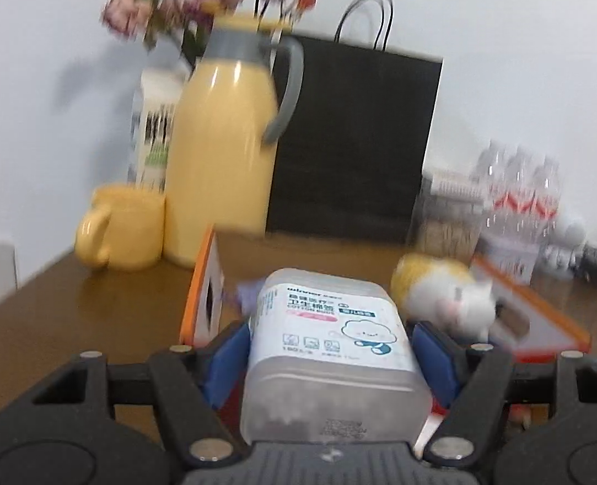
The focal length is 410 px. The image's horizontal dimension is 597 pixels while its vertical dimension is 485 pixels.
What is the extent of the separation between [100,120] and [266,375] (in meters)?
0.75

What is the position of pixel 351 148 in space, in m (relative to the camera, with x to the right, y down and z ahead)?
(0.079, -0.141, 0.603)

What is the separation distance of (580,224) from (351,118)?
50.2 centimetres

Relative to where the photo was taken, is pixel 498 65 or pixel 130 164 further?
pixel 498 65

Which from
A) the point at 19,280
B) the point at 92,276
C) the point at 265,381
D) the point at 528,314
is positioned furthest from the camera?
the point at 19,280

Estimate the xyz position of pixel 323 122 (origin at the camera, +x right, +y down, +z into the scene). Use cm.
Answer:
(3.6, -17.9, 59.7)

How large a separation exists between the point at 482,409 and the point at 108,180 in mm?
796

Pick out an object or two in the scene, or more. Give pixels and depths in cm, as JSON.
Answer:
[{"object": "translucent cotton-swab box", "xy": [329, 345], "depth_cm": 12.4}, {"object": "yellow mug", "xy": [123, 235], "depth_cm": 44.9}]

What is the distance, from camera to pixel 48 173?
28.95 inches

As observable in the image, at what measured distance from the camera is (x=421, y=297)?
0.36 metres

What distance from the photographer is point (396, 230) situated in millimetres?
631

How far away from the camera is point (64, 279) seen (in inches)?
15.93

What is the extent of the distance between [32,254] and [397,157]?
2.597 ft

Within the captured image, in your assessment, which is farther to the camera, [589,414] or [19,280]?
[19,280]

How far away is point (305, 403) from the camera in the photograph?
111 mm

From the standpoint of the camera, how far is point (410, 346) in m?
0.13

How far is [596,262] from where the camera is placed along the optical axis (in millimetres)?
683

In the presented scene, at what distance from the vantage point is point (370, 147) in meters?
0.60
